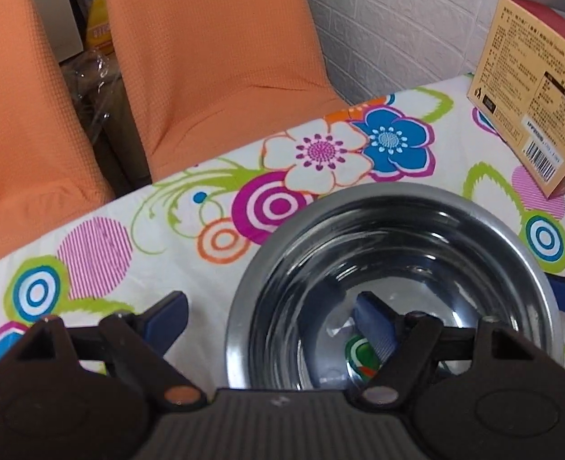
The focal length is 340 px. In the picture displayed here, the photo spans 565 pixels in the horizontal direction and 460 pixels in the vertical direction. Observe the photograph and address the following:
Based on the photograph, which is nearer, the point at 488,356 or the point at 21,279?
the point at 488,356

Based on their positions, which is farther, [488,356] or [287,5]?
[287,5]

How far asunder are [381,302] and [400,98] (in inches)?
7.47

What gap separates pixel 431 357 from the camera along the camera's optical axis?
79 millimetres

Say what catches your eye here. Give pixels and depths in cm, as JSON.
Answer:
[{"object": "shiny steel bowl", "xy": [400, 258], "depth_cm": 14.9}]

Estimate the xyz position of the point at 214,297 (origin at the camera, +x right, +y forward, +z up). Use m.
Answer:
(-0.034, 0.164, -0.034)

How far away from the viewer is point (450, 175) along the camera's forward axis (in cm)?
20.2

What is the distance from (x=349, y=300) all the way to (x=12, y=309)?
199 mm

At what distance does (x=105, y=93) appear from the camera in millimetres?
647

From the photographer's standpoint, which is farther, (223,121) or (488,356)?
(223,121)

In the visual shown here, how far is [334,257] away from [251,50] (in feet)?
1.726

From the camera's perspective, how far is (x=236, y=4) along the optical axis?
0.483 meters

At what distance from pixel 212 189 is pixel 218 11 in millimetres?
448

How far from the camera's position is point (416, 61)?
52.5 centimetres

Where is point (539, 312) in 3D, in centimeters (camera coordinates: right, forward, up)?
(11.2, 11.2, -3.7)

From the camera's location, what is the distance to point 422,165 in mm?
207

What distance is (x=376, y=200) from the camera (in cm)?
13.7

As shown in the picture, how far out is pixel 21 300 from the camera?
0.520 ft
